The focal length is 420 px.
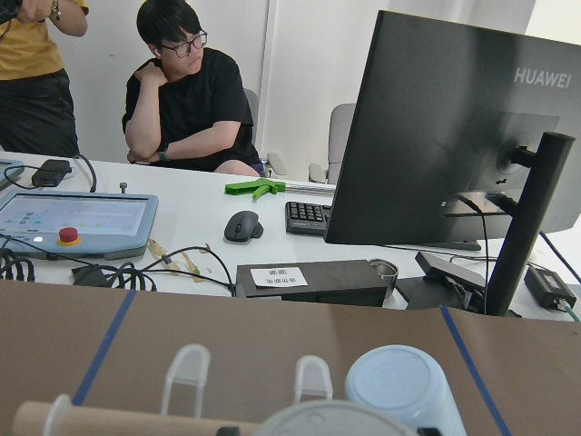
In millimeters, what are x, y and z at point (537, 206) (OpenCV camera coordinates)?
(340, -14, 579)

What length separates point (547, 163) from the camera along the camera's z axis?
558mm

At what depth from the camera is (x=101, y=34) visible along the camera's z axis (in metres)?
2.100

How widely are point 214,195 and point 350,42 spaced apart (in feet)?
5.016

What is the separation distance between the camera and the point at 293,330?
19.28 inches

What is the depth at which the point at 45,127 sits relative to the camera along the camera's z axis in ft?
4.696

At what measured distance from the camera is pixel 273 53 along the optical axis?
2.197 meters

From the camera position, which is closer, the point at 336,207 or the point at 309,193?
the point at 336,207

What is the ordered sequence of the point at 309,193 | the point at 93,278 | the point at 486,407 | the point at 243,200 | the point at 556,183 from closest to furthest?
the point at 486,407
the point at 556,183
the point at 93,278
the point at 243,200
the point at 309,193

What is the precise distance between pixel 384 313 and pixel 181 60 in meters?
1.209

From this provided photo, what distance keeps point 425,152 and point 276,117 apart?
6.094 ft

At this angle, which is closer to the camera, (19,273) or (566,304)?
(19,273)

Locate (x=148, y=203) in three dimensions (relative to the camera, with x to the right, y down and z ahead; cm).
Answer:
(-30.1, -2.9, 88.3)

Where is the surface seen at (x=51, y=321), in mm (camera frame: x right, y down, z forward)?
(-259, 113, 452)

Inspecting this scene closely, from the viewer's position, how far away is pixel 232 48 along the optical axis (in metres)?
2.175

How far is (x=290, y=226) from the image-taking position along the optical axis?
2.993ft

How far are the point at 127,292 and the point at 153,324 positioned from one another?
68 mm

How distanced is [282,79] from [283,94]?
0.268 ft

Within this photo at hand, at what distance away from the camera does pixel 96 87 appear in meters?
2.210

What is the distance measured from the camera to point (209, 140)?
150.3 cm

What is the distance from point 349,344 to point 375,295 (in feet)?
0.627

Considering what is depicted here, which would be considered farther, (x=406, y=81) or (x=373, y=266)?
(x=373, y=266)

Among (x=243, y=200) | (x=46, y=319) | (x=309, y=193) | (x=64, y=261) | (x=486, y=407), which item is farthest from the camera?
(x=309, y=193)
